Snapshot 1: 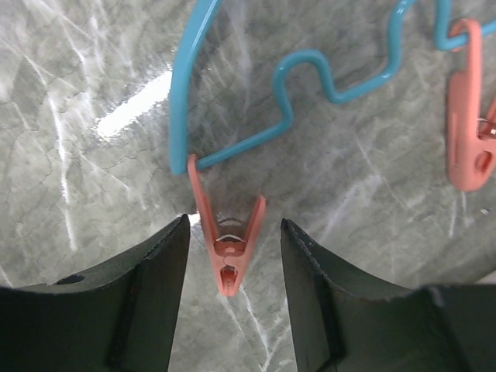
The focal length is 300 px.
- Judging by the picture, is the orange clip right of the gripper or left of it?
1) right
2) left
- 1) right
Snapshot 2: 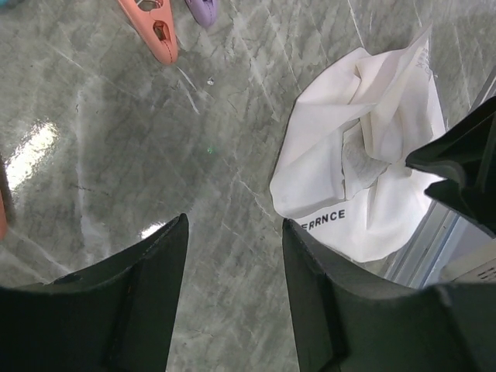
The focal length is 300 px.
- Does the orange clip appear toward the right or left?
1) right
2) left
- 2) left
